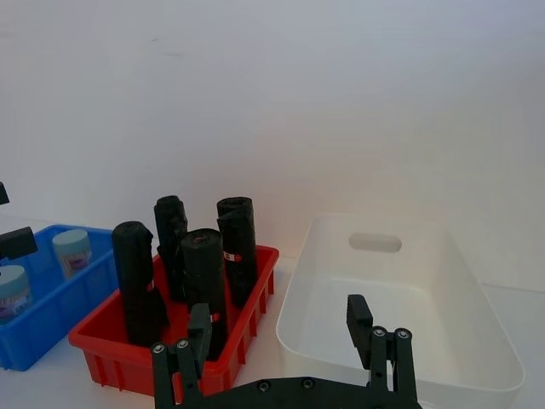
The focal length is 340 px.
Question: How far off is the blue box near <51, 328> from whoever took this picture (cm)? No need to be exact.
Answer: 42 cm

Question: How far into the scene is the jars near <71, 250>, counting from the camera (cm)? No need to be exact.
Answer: 51 cm

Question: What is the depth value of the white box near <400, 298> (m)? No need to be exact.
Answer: 0.50 m

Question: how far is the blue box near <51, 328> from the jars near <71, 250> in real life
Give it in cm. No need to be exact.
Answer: 13 cm

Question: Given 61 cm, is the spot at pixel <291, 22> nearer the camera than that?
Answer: yes

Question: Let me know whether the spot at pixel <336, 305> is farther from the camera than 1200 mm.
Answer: no

